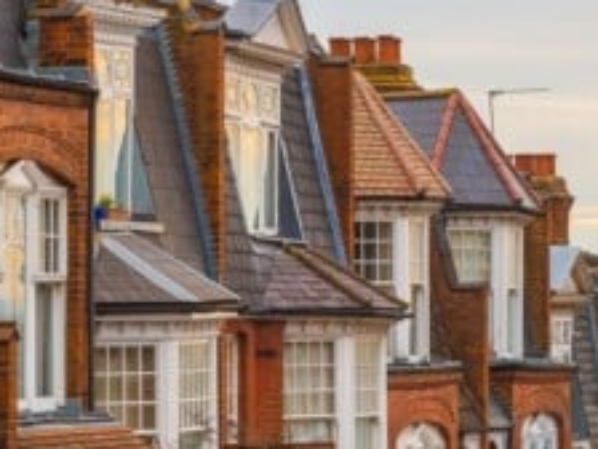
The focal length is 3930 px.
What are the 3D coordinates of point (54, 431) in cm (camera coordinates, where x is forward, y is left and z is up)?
(3489, 217, -184)

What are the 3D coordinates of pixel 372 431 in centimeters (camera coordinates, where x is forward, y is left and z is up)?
(5018, -94, -264)

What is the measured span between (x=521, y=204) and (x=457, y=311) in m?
3.13

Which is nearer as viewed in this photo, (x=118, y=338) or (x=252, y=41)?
(x=118, y=338)

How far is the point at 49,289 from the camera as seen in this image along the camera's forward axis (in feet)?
123

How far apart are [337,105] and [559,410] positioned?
9.95 metres

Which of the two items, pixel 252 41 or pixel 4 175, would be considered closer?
pixel 4 175

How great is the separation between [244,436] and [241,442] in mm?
503

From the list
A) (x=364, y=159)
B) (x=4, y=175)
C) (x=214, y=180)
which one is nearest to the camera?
(x=4, y=175)

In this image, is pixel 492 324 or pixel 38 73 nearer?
pixel 38 73

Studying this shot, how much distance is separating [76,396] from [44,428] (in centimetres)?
304

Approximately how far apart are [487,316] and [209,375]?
589 inches

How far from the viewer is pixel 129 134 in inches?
1707

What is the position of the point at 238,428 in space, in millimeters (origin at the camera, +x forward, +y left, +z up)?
(46318, 708, -2408)

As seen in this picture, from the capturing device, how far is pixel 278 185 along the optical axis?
165 feet

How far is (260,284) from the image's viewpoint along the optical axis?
46.9 meters

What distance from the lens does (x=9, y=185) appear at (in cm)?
3628

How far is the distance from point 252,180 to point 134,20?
6.24 metres

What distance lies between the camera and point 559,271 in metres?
66.3

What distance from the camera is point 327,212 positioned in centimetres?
5216

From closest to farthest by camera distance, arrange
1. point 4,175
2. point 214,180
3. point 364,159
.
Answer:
point 4,175, point 214,180, point 364,159

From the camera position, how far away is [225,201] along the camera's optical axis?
46.6m

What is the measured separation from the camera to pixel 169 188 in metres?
45.2
